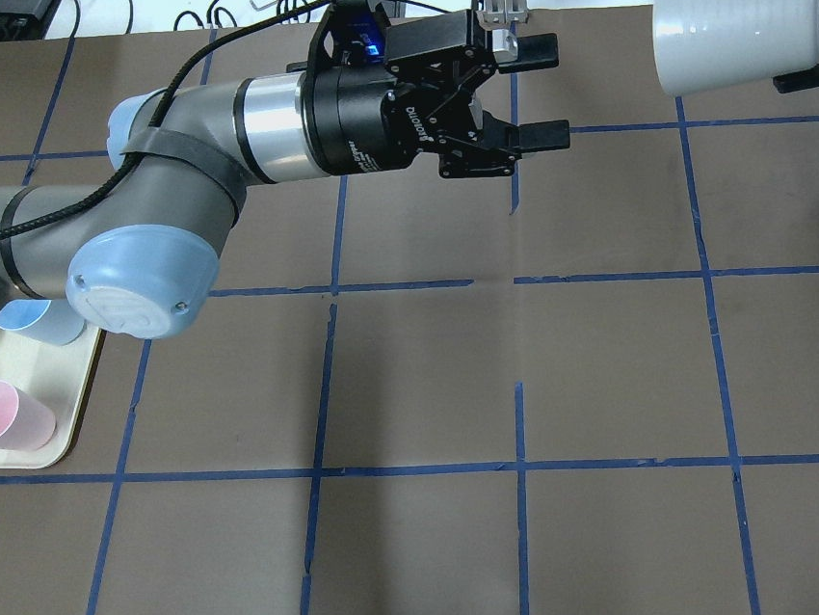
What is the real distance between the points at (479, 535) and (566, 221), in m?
0.417
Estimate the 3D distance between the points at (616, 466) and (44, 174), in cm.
91.5
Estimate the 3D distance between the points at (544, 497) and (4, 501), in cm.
64.2
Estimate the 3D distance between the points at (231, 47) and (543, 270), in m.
0.646
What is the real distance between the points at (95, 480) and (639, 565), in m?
0.643
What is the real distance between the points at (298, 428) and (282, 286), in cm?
19.6
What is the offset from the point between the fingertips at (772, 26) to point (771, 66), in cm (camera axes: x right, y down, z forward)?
-0.2, 2.4, -0.4
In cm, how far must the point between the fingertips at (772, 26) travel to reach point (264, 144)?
32.8
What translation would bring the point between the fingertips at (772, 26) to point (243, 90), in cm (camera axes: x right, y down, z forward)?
-33.0, 1.2, 8.0
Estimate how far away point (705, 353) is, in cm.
83.1
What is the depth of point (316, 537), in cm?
76.6
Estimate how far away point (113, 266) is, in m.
0.385
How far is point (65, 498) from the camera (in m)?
0.798
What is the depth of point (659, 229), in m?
0.904
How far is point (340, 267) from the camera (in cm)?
90.7
